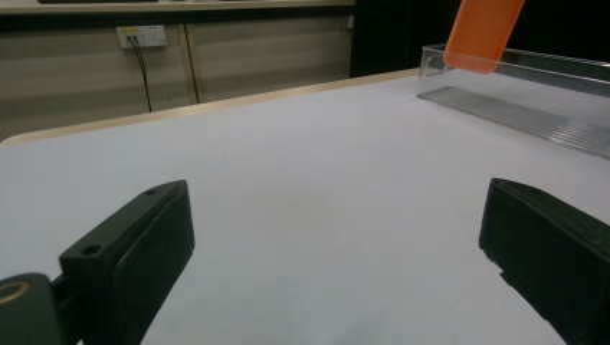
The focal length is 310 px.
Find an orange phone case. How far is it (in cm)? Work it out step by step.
Position in the image: (485, 19)
Opposite edges: (454, 22), (506, 39)
Apparent size = sqrt((506 - 454)^2 + (39 - 22)^2) = 55 px
Actual size ≈ 7.1 cm
Distance = focal length * actual size / apparent size = 310 * 7.1 / 55 = 40.0 cm
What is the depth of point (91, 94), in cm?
123.0
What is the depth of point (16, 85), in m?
1.099
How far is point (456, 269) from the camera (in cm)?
19.6
